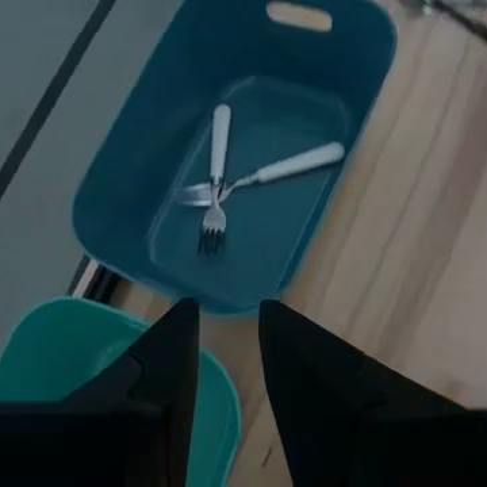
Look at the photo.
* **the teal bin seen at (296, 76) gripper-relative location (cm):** right: 9.0, then up: 6.8, then forward: 37.9
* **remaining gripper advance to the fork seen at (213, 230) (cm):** 31.6
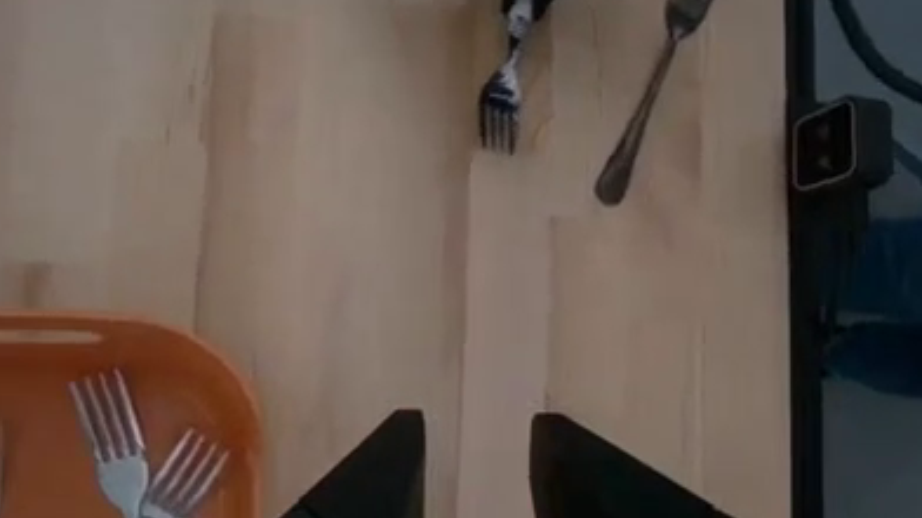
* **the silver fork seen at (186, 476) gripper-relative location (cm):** left: 12.4, then down: 14.0, then forward: 22.5
